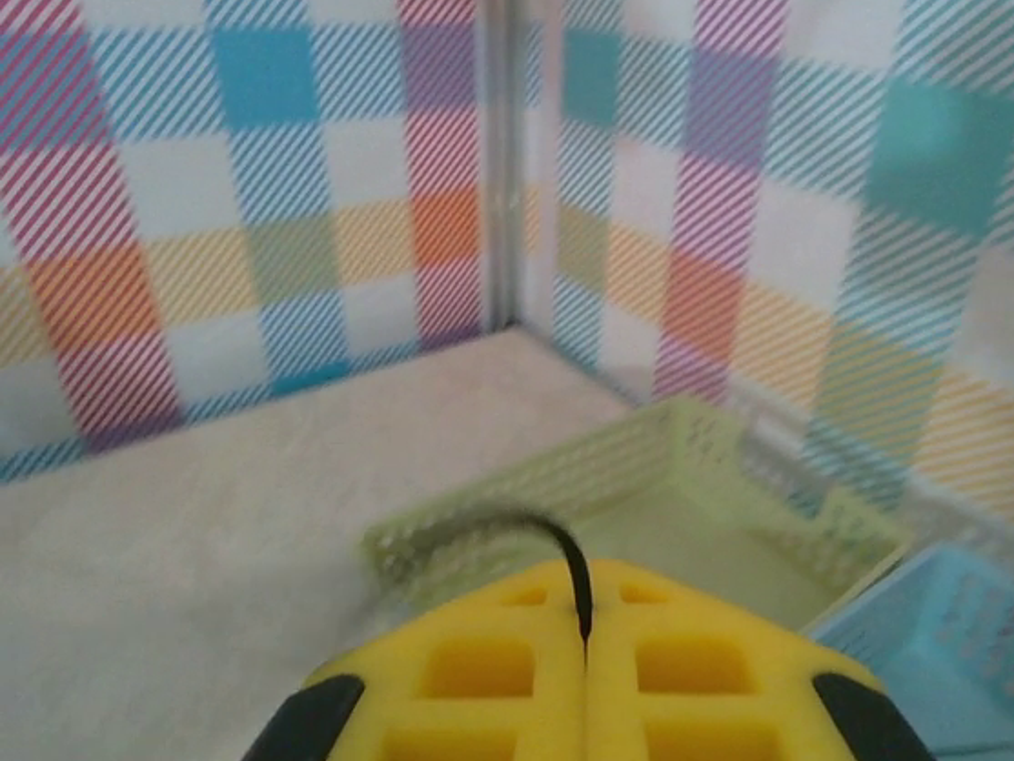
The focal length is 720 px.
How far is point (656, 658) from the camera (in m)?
0.071
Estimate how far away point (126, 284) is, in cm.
63.6
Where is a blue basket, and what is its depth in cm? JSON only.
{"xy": [985, 667], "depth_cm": 43.0}
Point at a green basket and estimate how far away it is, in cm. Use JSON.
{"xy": [665, 490], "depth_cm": 59.6}
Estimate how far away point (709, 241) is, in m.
0.622
